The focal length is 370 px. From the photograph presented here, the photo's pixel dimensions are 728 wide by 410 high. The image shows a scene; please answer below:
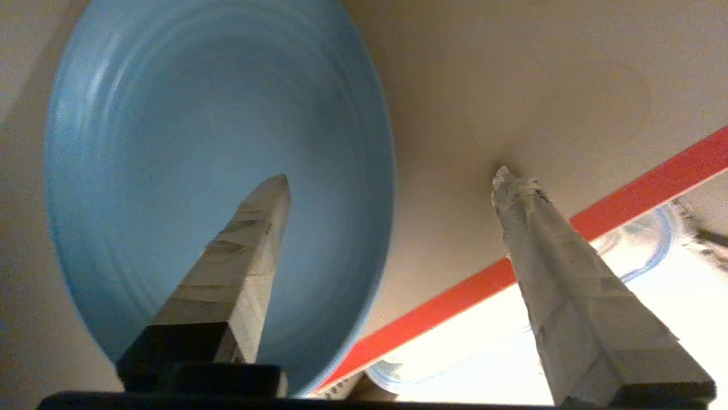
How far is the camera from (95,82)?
191 millimetres

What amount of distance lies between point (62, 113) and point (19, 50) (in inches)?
3.31

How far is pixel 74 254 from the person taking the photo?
19.3cm

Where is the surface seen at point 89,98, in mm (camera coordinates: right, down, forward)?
(-148, -57, 194)

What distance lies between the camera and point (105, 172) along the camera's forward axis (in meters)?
0.20

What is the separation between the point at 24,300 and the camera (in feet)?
0.83

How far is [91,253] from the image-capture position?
0.20 m

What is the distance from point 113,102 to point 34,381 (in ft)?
0.72

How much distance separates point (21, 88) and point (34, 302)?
0.467ft

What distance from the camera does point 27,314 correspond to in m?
0.25

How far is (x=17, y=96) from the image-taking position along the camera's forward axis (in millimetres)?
233

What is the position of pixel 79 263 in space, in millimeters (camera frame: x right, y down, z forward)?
(-153, 31, 193)

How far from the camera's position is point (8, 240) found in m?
0.25

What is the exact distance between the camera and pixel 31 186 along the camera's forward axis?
238 mm

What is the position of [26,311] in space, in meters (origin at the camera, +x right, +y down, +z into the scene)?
(-0.238, 0.074, 0.254)
